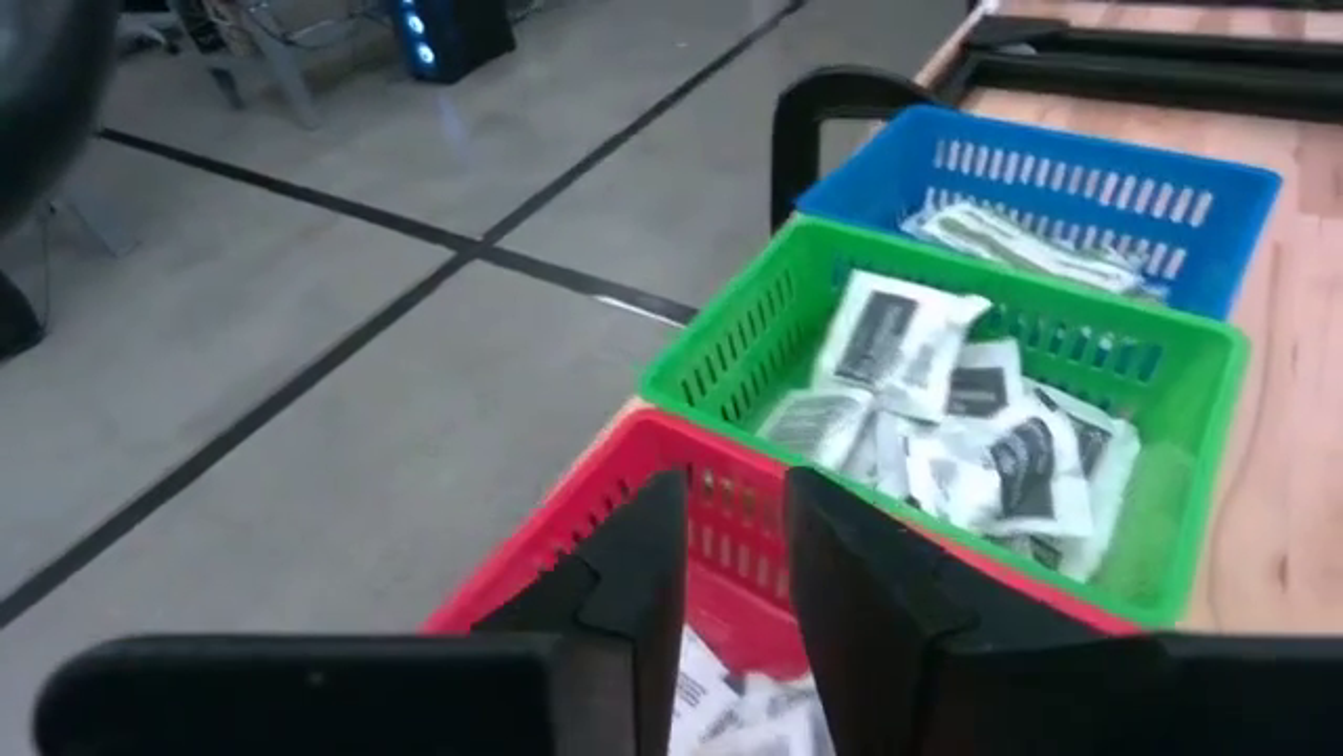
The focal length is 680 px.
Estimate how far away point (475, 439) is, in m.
1.507
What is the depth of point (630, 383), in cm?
157.7
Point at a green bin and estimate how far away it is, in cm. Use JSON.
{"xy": [1140, 358], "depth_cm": 22.0}
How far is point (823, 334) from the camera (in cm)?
28.7
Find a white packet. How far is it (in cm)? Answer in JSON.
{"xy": [892, 345], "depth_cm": 24.7}
